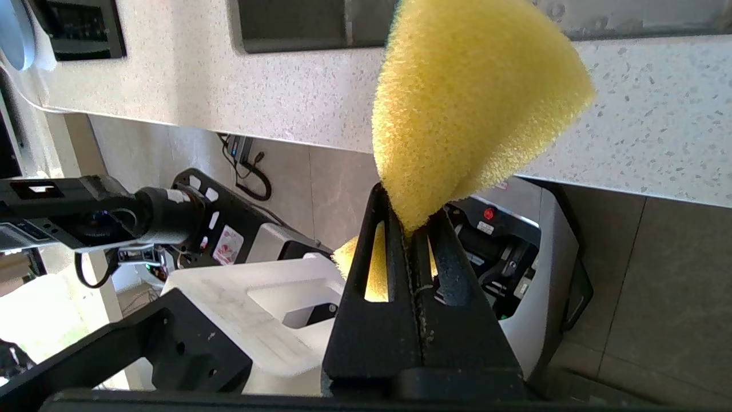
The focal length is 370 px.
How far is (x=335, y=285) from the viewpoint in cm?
44.5

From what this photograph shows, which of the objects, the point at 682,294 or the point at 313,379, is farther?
the point at 682,294

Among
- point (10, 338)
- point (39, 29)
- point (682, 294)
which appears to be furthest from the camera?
point (10, 338)

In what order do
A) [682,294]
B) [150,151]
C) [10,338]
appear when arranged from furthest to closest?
[150,151]
[10,338]
[682,294]

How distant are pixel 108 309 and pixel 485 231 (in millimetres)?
1191

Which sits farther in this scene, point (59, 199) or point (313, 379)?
point (59, 199)

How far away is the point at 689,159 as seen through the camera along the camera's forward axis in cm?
23.1

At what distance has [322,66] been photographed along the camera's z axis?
387mm

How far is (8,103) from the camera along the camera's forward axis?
3.346 ft

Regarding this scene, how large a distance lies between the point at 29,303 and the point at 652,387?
210.5cm

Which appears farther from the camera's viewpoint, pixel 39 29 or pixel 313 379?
pixel 39 29

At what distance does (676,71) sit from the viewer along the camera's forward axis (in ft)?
0.742

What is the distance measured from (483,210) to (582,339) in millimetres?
535

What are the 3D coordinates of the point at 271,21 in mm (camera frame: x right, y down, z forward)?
(-128, -243, 479)

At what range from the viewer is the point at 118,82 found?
63.7 centimetres

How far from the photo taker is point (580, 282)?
93.6cm

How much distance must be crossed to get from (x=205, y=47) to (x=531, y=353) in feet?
3.454

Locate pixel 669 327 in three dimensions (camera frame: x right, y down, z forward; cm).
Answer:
(82.5, 33.2, 100.5)

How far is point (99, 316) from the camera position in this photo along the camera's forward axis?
1192 mm

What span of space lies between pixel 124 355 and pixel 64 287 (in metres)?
1.496

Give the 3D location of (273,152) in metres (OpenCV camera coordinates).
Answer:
(-0.457, -0.260, 1.757)

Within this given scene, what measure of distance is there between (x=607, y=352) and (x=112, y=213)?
1.301 m

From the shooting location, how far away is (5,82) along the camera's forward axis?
0.989 m
